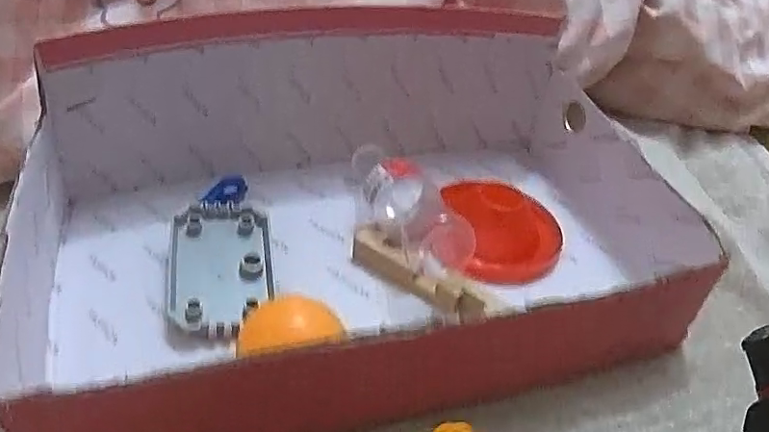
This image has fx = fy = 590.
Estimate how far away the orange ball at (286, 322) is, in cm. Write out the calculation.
True size: about 3.3 cm
Opposite edges: (238, 331), (335, 314)
Size in the image = sqrt((335 - 238)^2 + (331 - 314)^2) = 98 px
Depth = focal length * true size / size in the image = 590 * 3.3 / 98 = 19.9 cm
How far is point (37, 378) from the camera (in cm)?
18.1
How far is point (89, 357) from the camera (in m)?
0.204
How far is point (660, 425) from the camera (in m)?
0.232
